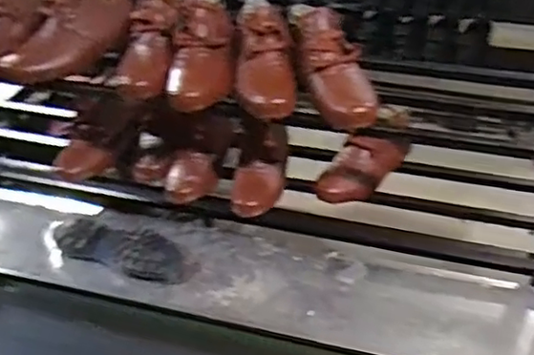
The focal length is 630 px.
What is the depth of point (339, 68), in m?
0.984
